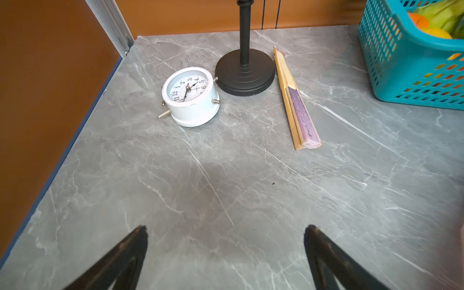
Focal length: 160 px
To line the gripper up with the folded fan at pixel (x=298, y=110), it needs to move 0.111 metres to the right.
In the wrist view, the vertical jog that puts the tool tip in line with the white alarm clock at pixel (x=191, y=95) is 0.036 metres up.
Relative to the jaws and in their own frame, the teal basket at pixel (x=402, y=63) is 0.222 metres to the right, 0.079 metres up and 0.158 metres forward.
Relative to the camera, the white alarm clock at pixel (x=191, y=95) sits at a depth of 0.247 metres.
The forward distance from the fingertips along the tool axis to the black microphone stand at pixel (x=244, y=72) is 0.254 metres.
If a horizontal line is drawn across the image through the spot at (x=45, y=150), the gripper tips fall below it.
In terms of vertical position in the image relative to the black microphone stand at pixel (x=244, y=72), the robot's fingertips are further down.
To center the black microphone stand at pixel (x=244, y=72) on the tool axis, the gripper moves 0.037 metres to the right and 0.061 metres up.
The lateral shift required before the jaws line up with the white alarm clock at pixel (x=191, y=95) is 0.050 metres to the left.
